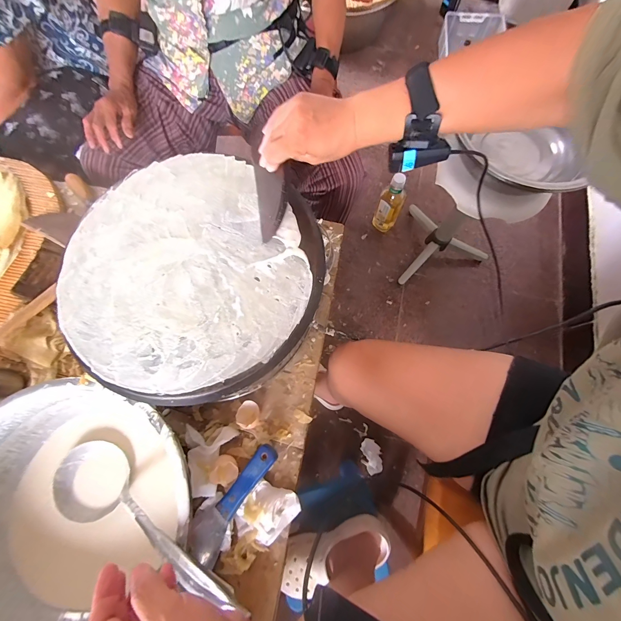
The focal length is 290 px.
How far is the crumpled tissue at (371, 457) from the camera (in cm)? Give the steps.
Endpoints: (368, 438), (372, 476)
Real size ≈ 12.0 cm
Apparent size = √((372 - 368)² + (476 - 438)²) = 38 px
Depth = focal length × real size / apparent size = 290 × 12.0 / 38 = 91.6 cm
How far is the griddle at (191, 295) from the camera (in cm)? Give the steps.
Endpoints: (58, 280), (324, 280)
Real size ≈ 37.8 cm
Apparent size = 324 - 58 = 266 px
Depth = focal length × real size / apparent size = 290 × 37.8 / 266 = 41.2 cm
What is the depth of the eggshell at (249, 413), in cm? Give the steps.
Endpoints: (248, 400), (247, 429)
Real size ≈ 5.0 cm
Apparent size = √((248 - 247)² + (429 - 400)²) = 29 px
Depth = focal length × real size / apparent size = 290 × 5.0 / 29 = 50.0 cm
